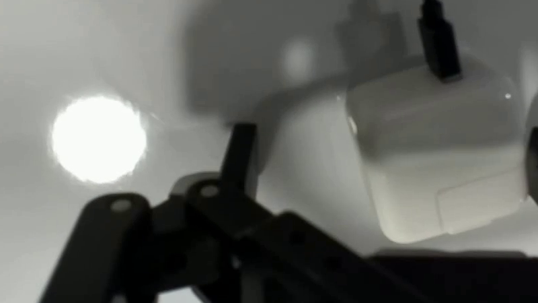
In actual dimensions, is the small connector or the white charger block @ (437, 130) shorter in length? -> small connector
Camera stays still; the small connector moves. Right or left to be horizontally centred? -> left
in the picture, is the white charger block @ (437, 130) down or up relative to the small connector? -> down
